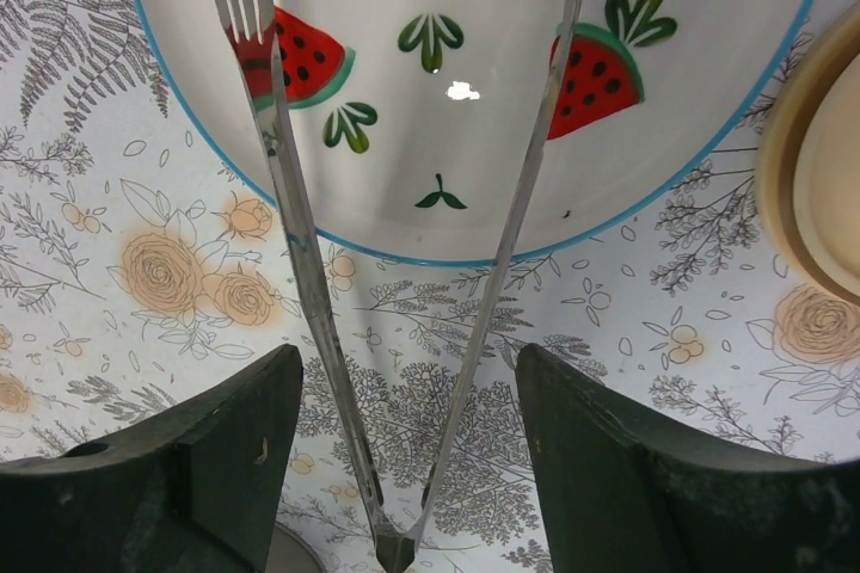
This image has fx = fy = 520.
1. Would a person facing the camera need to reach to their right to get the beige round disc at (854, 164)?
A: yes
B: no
B
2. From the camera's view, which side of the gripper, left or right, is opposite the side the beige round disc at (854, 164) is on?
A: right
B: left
B
